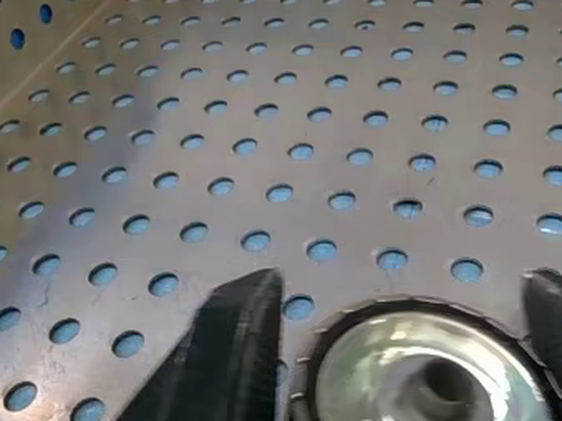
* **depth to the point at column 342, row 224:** 14.3 centimetres
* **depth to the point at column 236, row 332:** 8.0 centimetres
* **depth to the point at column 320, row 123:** 17.1 centimetres
